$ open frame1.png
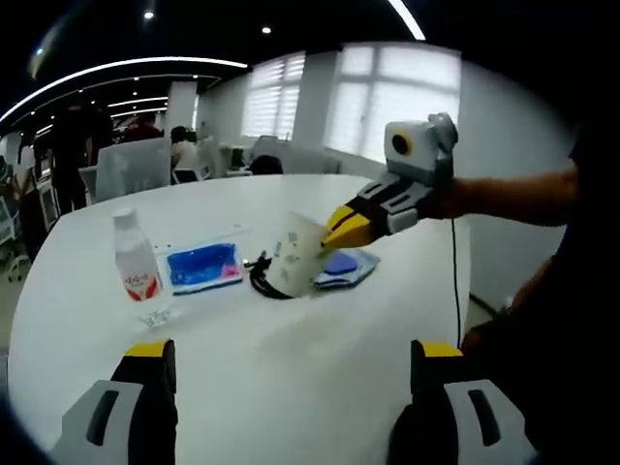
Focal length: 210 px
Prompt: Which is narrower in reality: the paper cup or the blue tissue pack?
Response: the paper cup

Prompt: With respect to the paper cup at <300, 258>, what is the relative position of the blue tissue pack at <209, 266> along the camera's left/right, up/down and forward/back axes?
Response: 7 in left; 1 in down; 6 in forward

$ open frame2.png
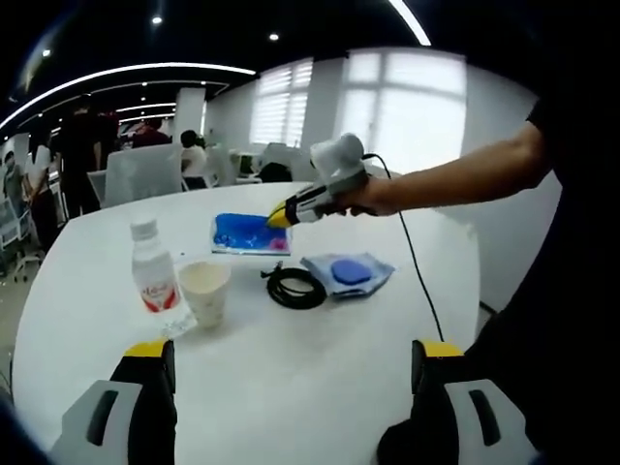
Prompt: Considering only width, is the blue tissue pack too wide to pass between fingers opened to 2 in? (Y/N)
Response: Y

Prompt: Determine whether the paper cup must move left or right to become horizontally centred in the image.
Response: right

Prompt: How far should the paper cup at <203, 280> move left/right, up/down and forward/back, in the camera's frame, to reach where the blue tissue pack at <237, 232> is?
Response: 1 in right; 3 in up; 4 in forward

